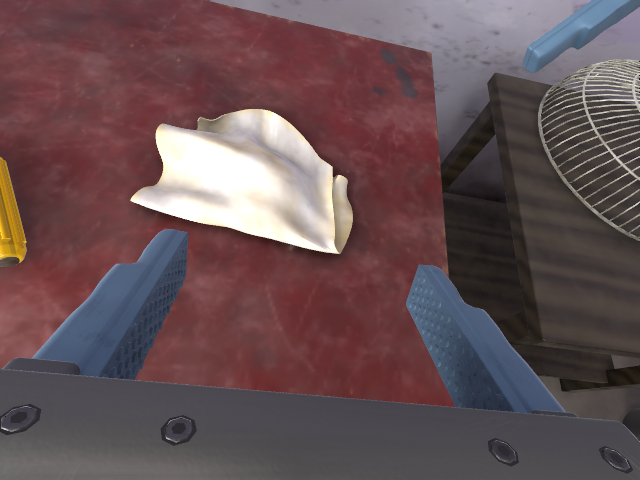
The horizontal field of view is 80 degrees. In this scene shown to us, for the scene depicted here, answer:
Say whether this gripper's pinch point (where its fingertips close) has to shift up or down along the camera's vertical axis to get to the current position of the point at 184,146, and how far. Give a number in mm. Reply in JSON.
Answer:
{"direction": "up", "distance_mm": 81}

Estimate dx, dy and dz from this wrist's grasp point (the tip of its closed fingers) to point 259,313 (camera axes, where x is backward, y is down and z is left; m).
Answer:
(-0.106, 0.038, 0.035)

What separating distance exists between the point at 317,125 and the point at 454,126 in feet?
2.688

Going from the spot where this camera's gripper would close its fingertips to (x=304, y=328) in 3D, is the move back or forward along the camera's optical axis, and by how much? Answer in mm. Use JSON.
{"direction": "forward", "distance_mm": 108}

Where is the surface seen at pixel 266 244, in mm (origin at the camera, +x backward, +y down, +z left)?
(-281, 3, 40)

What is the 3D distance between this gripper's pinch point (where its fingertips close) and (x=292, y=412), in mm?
93

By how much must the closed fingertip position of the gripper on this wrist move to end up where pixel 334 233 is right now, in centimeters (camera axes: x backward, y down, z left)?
(-12.6, -1.7, -1.7)

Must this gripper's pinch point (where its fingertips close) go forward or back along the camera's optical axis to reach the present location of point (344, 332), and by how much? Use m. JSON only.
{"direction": "forward", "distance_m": 0.112}

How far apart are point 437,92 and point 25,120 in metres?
0.879

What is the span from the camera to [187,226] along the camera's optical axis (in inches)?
10.86

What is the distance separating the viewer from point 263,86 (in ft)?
1.143

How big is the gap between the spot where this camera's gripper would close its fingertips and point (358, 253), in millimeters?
145

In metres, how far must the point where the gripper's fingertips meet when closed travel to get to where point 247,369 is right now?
0.121

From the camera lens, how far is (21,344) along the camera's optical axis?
0.225 metres

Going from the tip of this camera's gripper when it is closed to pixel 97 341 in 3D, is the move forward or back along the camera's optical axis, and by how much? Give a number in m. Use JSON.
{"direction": "back", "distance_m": 0.070}

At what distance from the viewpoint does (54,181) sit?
27.2cm

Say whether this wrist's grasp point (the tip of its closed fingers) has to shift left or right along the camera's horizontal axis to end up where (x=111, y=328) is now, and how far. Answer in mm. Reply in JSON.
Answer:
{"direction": "left", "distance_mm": 42}

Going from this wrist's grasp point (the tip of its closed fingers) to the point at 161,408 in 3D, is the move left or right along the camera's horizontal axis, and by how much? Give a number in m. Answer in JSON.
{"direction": "left", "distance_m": 0.017}

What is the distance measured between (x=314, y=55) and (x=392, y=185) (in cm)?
16.2

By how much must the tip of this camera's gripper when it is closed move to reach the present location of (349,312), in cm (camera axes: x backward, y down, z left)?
(-11.9, 4.0, -2.7)
